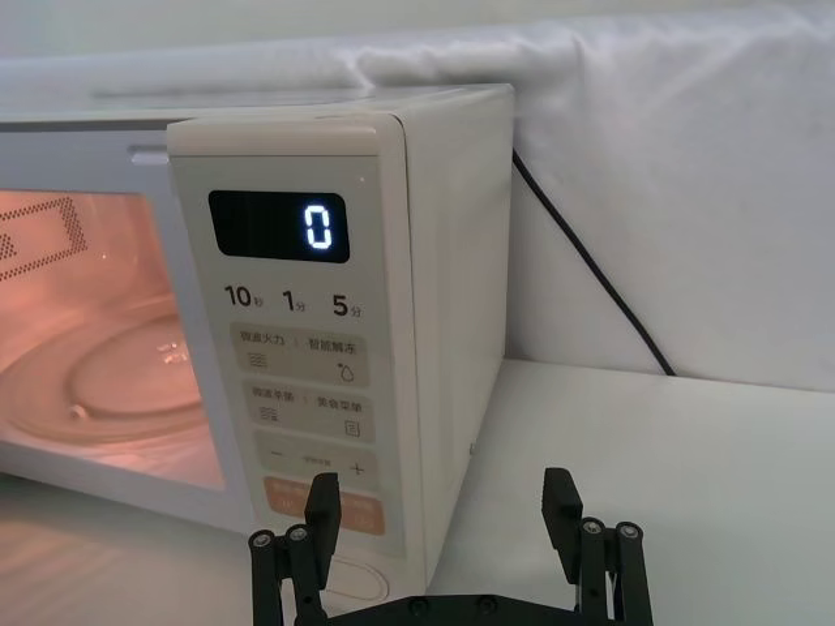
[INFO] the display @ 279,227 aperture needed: 2.3 centimeters
